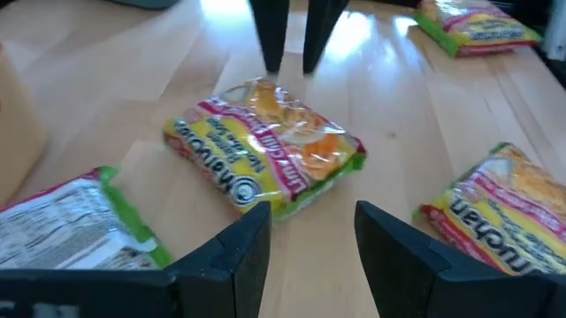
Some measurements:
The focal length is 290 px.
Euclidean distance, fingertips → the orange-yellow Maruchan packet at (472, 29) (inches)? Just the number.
15.9
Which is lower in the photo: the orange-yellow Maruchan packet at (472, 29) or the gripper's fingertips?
the gripper's fingertips
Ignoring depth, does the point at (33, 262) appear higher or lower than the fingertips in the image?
lower
